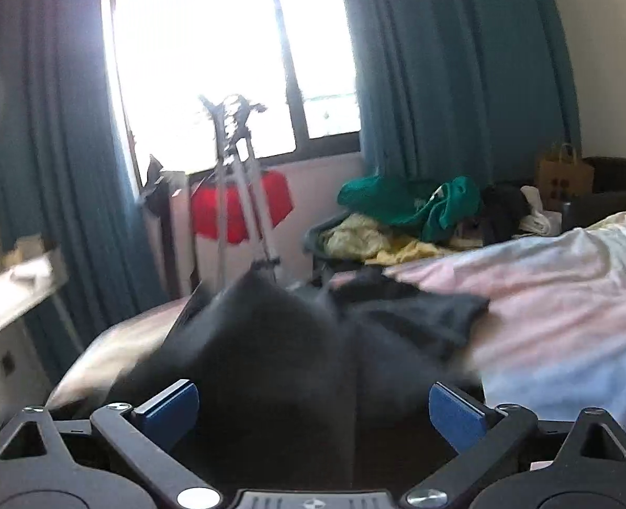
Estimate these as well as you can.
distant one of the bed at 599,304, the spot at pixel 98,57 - The spot at pixel 98,57.
